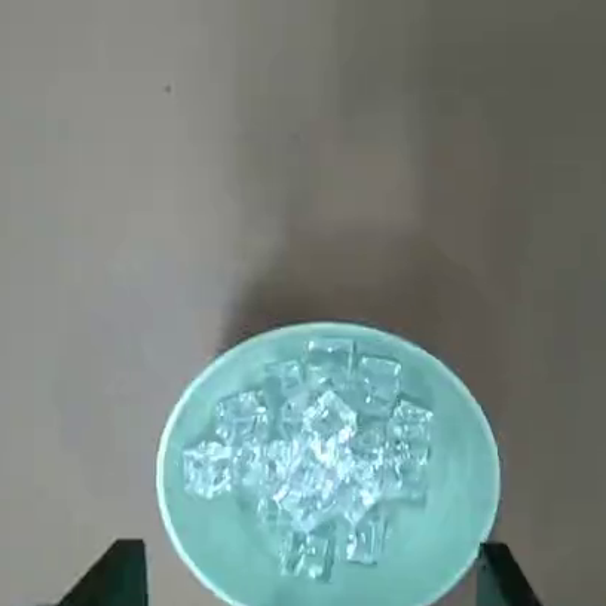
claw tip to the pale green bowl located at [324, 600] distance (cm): 12
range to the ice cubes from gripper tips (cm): 10
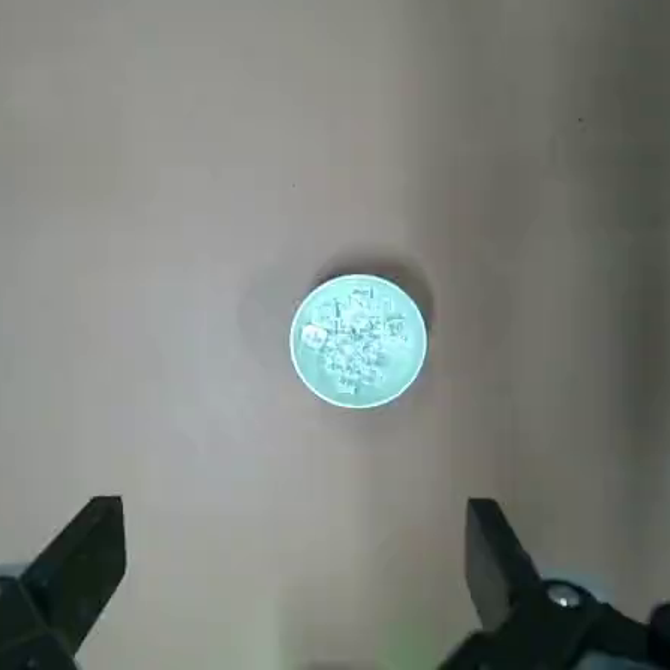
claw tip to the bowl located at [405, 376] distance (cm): 45
